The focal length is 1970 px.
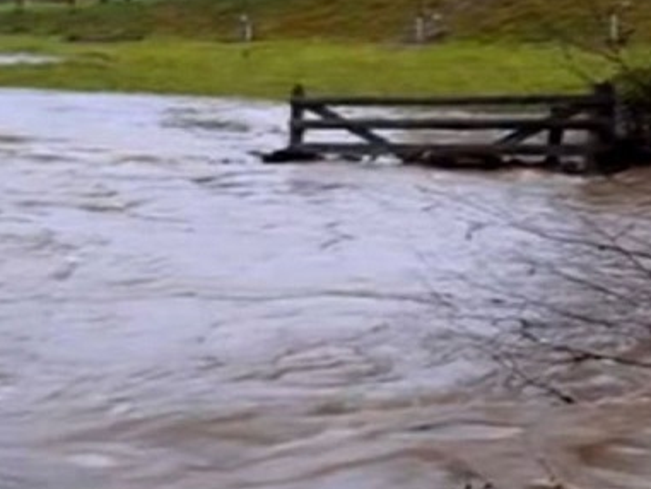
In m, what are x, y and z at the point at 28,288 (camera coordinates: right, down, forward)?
(-2.36, 0.35, 15.64)

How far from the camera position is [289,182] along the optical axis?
24.0m

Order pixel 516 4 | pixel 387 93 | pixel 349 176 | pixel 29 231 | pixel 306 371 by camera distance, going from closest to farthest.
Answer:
pixel 306 371, pixel 29 231, pixel 349 176, pixel 387 93, pixel 516 4

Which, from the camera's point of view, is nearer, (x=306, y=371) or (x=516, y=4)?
(x=306, y=371)

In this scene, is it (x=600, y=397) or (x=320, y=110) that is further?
(x=320, y=110)

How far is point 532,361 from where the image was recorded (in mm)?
11752

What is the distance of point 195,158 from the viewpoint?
88.6 ft

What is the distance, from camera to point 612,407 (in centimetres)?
1067

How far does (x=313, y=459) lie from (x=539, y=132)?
1644 centimetres

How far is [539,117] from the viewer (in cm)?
2704

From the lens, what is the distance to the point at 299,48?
52595 millimetres

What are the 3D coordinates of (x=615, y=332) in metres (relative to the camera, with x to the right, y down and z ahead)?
(1.81, 0.55, 12.25)

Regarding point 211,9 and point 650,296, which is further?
point 211,9

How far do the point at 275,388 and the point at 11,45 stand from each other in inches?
1943

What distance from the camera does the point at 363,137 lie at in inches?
1052

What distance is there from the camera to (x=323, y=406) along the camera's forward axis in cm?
1105

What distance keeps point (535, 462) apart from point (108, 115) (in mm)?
26218

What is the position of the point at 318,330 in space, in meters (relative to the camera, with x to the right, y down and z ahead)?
(-0.05, 0.59, 13.42)

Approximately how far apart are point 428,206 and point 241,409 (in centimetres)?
1025

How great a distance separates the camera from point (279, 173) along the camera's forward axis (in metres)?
25.0

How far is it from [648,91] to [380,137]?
14.5 feet

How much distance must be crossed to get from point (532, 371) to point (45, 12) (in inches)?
2330

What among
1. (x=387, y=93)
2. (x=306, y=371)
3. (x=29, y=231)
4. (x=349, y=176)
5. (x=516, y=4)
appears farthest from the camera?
(x=516, y=4)
